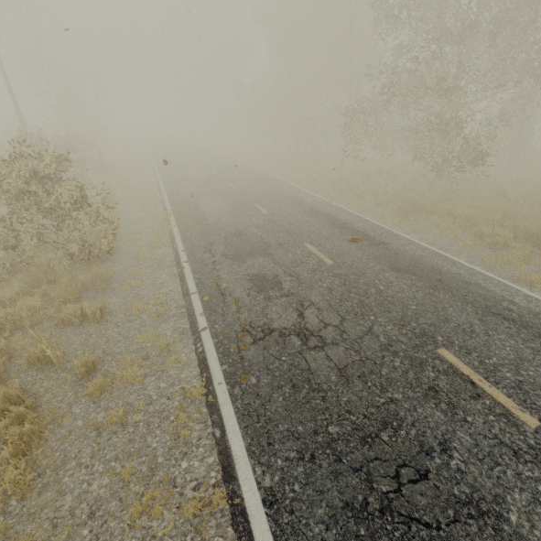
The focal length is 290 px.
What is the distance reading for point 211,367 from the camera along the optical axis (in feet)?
16.2

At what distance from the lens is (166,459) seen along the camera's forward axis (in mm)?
3811

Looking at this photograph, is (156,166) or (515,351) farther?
(156,166)

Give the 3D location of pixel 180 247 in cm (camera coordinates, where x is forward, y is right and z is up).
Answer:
(928, -282, 73)

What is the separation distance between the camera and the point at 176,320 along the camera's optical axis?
6223mm

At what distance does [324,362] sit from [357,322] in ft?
4.17

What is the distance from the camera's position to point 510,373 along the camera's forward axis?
4524 mm

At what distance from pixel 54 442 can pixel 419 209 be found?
14.0 m

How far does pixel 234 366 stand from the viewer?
193 inches

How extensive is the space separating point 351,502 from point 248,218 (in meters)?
9.54

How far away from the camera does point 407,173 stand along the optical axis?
1962 cm

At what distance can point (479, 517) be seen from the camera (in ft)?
9.78

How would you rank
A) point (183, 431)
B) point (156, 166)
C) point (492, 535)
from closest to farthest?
point (492, 535) → point (183, 431) → point (156, 166)

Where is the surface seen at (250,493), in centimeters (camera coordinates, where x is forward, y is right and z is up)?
(331, -22, -246)

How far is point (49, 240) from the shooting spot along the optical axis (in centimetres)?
935

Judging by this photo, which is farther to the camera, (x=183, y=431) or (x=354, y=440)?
(x=183, y=431)

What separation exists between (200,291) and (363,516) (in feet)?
16.8

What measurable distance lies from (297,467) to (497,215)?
12498mm

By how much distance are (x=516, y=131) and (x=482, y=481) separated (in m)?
29.5

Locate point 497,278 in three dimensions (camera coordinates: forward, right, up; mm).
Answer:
(7321, 5768, -202)

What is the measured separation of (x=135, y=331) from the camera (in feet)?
19.7

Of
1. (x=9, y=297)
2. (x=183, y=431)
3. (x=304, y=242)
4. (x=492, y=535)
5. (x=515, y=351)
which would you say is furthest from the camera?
(x=304, y=242)

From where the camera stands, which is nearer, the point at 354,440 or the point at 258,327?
the point at 354,440
